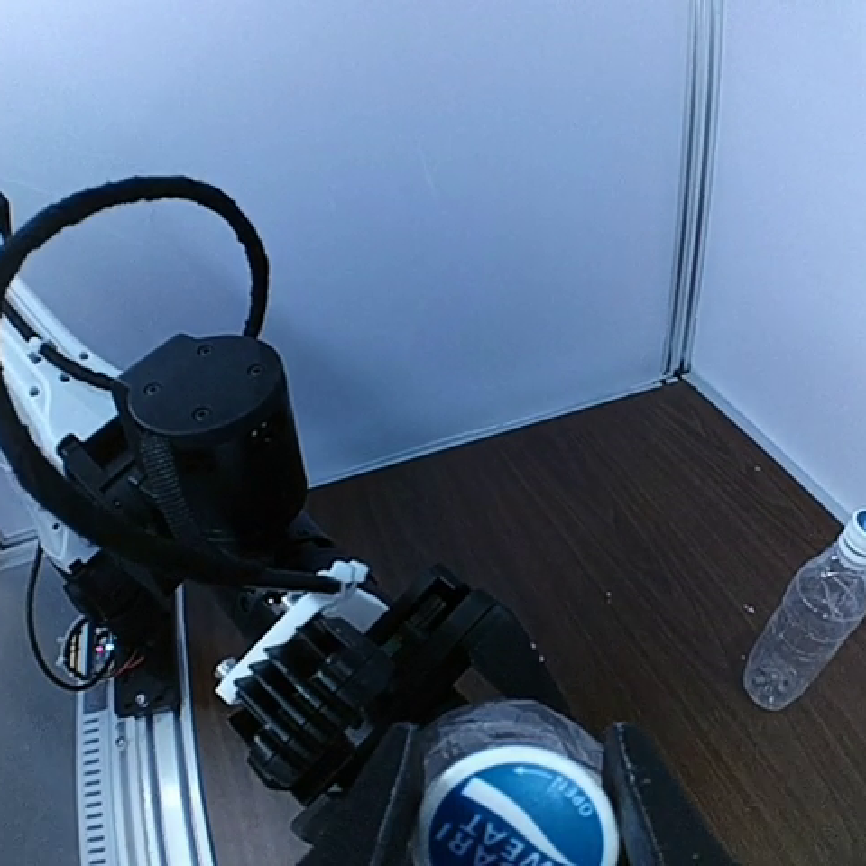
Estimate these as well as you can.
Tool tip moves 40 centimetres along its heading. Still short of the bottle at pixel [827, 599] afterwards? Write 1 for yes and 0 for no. 0
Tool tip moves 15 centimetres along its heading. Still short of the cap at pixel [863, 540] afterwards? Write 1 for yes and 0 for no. 1
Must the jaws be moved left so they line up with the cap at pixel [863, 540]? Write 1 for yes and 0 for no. 0
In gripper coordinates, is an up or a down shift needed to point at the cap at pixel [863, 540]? down
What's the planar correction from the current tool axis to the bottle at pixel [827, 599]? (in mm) 217 millimetres to the right, 166 millimetres down
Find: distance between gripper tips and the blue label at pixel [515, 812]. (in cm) 2.1 centimetres
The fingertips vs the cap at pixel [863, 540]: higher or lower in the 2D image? lower
